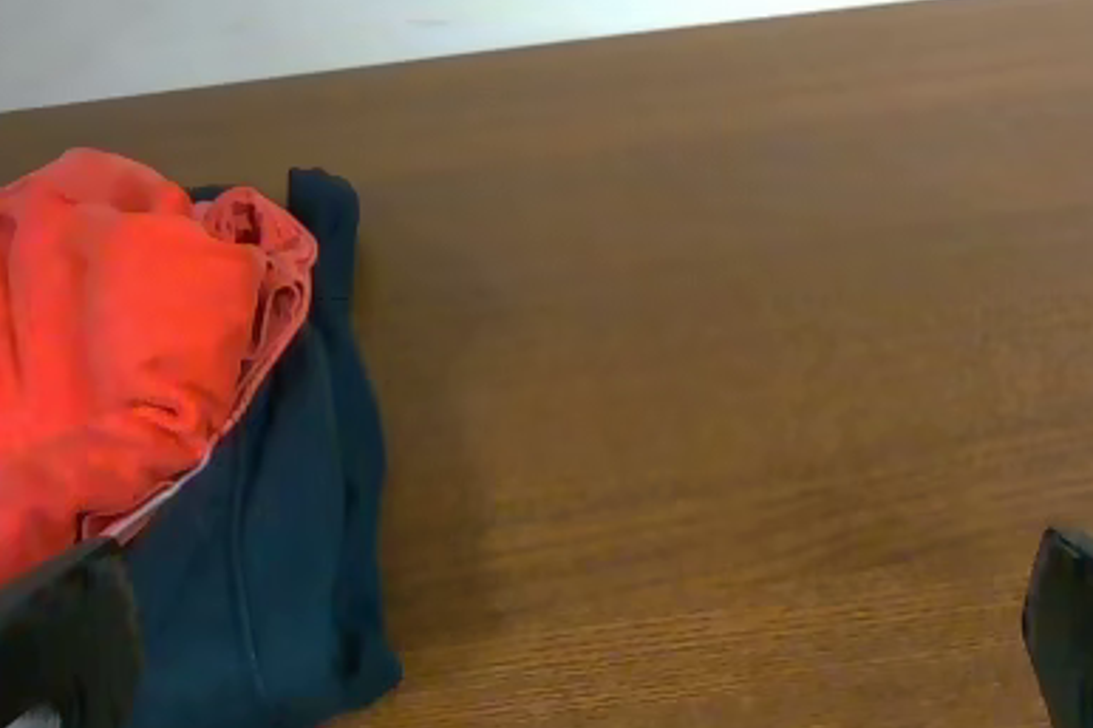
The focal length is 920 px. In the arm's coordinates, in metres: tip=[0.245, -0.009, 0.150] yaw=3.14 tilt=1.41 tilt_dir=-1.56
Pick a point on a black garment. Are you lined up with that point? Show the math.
Black garment: at (256, 550)
Where the gripper would land, going straight down: below the image
Offset right in the image ≈ -0.092 m
Offset up in the image ≈ 0.087 m
Image right, in the arm's axes = (cos(yaw), sin(yaw)) = (cos(3.14), sin(3.14)) = (-1.000, 0.002)
Image up, in the arm's axes = (-sin(yaw), cos(yaw)) = (-0.002, -1.000)
Move = offset right × image right + offset up × image up = -0.092 × (-1.000, 0.002) + 0.087 × (-0.002, -1.000) = (0.092, -0.087) m
New position = tip + move = (0.245, -0.009) + (0.092, -0.087) = (0.337, -0.096) m
Distance to move = √(0.092² + (-0.087)²) = 0.127 m
Lined up (within 0.02 m)? 0.127 ≥ 0.02, so no
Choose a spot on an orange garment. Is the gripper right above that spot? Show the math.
Orange garment: at (24, 372)
Where the gripper would land, going straight down: below the image
Offset right in the image ≈ -0.178 m
Offset up in the image ≈ 0.147 m
Image right, in the arm's axes = (cos(yaw), sin(yaw)) = (cos(3.14), sin(3.14)) = (-1.000, 0.002)
Image up, in the arm's axes = (-sin(yaw), cos(yaw)) = (-0.002, -1.000)
Move = offset right × image right + offset up × image up = -0.178 × (-1.000, 0.002) + 0.147 × (-0.002, -1.000) = (0.178, -0.147) m
New position = tip + move = (0.245, -0.009) + (0.178, -0.147) = (0.423, -0.156) m
Distance to move = √(0.178² + (-0.147)²) = 0.231 m
Lined up (within 0.02 m)? 0.231 ≥ 0.02, so no
